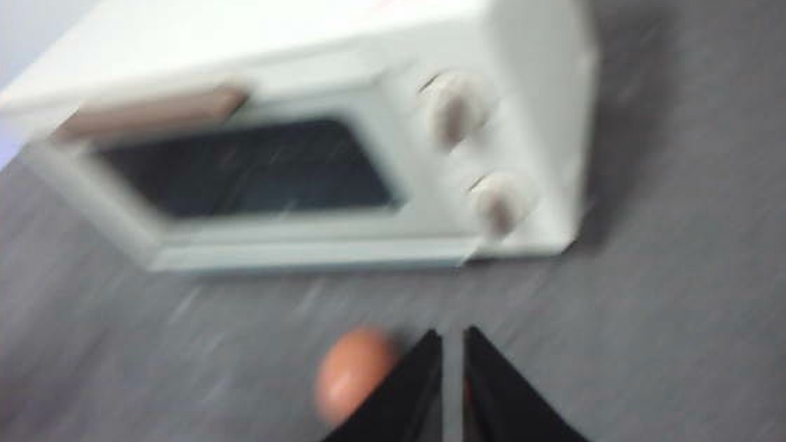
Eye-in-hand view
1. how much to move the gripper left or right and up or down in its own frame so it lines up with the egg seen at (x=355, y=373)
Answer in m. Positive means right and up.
[-0.056, -0.164]
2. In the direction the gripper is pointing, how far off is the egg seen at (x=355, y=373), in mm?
210
